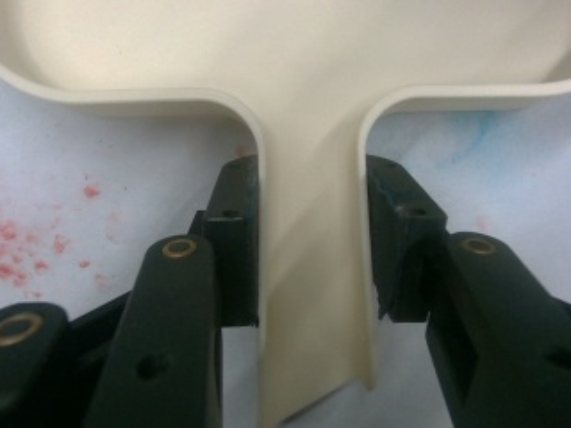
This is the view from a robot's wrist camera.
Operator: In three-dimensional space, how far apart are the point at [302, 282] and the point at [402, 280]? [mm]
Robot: 32 millimeters
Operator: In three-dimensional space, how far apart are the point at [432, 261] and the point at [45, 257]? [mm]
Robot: 107 millimeters
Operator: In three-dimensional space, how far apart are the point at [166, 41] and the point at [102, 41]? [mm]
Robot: 18 millimeters
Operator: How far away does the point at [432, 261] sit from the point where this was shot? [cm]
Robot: 7.2 centimeters
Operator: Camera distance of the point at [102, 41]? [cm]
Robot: 10.7 centimeters
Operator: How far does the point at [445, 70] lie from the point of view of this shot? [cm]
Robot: 10.5 centimeters
